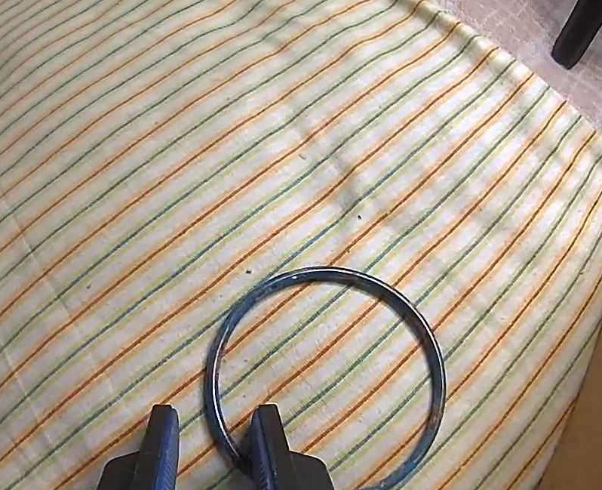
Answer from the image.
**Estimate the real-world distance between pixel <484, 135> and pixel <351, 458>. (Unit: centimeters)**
Approximately 12.4 centimeters

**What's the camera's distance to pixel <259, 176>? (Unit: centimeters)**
Approximately 15.0 centimeters

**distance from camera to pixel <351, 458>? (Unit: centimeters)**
Approximately 12.0 centimeters

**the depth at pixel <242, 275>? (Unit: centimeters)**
Approximately 13.7 centimeters

